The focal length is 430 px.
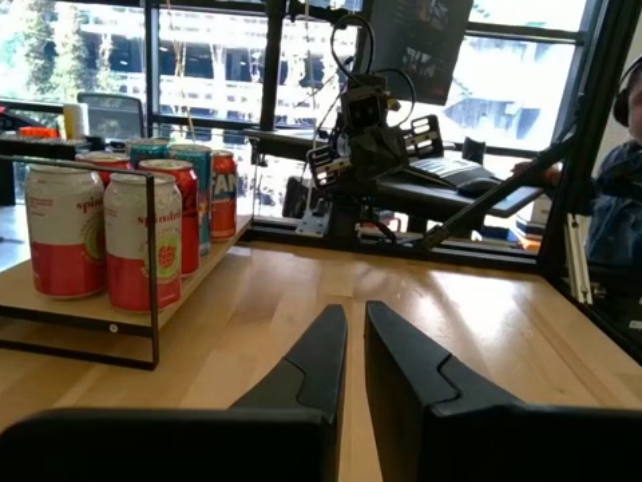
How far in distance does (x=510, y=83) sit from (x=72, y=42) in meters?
3.271

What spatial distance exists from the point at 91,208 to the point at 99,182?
25mm

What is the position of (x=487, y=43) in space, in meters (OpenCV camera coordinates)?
(1.264, -1.503, 3.340)

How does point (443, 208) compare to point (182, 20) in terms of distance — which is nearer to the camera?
point (443, 208)

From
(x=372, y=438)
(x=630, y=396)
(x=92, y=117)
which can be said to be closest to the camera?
(x=372, y=438)

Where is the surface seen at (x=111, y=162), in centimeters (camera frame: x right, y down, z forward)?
(-21.0, -7.9, 42.6)

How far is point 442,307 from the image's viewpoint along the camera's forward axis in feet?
1.927

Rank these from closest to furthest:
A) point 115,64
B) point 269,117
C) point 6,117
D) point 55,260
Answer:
point 55,260
point 269,117
point 6,117
point 115,64

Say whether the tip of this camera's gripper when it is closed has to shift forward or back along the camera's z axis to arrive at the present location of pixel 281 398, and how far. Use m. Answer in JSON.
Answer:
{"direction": "back", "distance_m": 0.050}

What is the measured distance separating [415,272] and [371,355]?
62.8 centimetres

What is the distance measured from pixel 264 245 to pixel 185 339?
1.034 feet

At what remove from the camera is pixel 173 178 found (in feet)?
1.239

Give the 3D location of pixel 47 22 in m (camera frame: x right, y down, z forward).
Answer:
(-1.935, -1.546, 2.971)

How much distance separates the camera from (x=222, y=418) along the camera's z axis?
3.4 centimetres

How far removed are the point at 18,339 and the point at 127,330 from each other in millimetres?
127

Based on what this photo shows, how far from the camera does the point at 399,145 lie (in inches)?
22.50

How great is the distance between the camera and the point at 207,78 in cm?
322.7

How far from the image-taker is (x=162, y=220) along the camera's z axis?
1.179 feet

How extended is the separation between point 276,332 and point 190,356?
98mm

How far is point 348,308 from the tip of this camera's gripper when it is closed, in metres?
0.448

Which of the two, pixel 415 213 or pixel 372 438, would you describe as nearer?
pixel 372 438

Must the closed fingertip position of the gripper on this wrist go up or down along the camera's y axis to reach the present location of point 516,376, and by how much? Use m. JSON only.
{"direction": "down", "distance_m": 0.118}

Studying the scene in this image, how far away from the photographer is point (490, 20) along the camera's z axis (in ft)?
10.778

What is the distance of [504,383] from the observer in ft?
1.415

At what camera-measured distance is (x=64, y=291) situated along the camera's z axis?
1.266ft

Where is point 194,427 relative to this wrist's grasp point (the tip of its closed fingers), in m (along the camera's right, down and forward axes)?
(-0.016, -0.005, -0.076)
